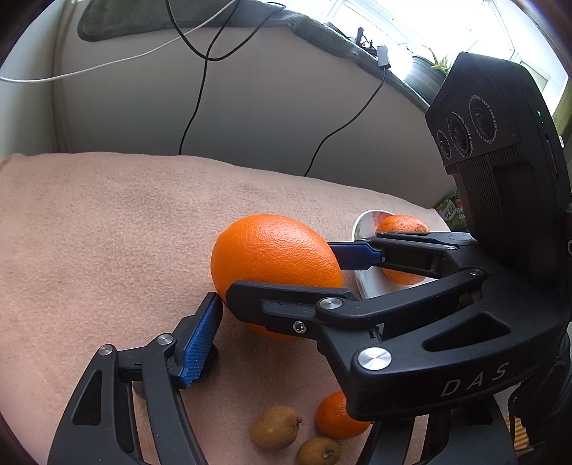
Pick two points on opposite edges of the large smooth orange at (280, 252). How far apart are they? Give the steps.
Real size ≈ 6.1 cm
Opposite edges: (210, 263), (328, 246)
Size in the image = √((328 − 210)² + (263 − 246)²) = 119 px
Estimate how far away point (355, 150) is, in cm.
42.3
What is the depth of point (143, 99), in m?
0.226
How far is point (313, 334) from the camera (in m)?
0.064
